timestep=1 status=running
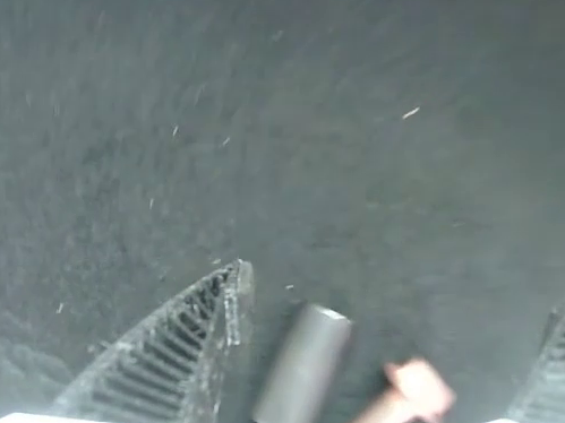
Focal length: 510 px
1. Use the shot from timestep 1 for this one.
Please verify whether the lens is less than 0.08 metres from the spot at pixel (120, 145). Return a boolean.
False
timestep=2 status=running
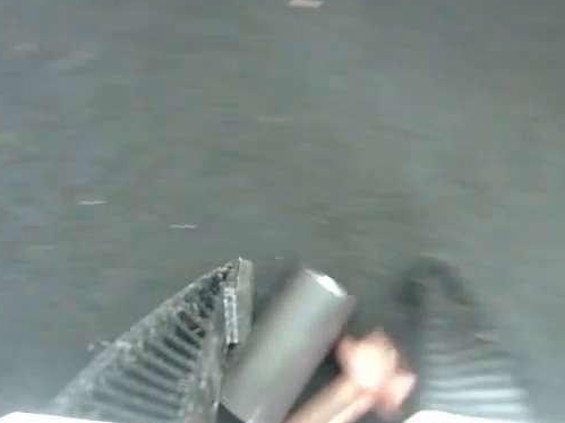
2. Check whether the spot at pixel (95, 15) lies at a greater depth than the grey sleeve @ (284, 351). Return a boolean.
True
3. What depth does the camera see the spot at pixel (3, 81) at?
0.15 metres
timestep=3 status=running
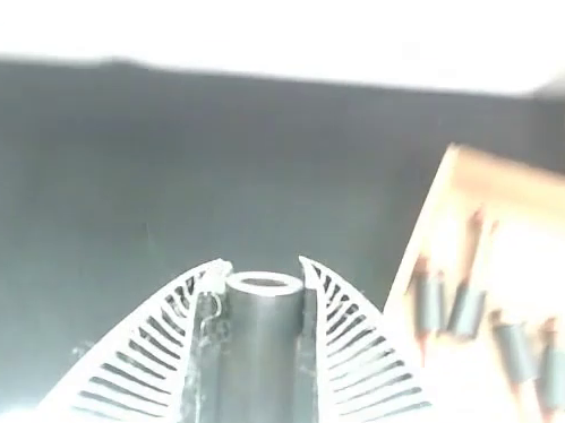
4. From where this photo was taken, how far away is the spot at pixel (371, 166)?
0.42 metres
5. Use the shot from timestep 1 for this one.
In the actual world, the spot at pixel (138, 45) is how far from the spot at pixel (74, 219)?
0.07 metres
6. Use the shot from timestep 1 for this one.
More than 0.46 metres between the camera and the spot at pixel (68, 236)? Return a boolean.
False
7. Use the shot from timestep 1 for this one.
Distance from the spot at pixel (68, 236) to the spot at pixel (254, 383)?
0.09 metres
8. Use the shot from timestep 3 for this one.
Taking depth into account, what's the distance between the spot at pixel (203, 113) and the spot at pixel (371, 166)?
0.17 metres
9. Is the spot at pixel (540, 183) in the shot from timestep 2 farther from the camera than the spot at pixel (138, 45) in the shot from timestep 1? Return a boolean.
False
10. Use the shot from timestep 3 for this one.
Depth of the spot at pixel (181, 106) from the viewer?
0.48 metres
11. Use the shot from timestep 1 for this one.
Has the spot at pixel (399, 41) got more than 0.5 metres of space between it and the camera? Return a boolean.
False
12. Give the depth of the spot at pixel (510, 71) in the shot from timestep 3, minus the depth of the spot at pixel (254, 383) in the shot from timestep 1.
0.23 metres
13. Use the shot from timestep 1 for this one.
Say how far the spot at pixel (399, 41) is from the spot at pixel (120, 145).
0.11 metres
